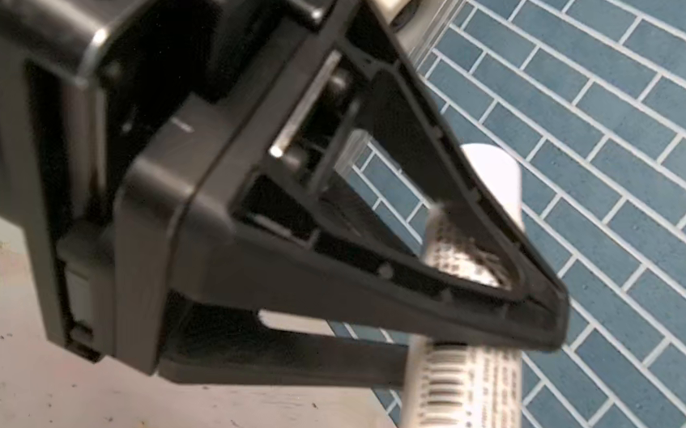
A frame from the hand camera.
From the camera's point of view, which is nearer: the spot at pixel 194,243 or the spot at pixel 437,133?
The spot at pixel 194,243.

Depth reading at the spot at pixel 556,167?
646 millimeters.

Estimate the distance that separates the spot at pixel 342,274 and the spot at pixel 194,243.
23 millimeters.

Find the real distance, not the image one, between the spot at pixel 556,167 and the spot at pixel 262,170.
626 millimeters.

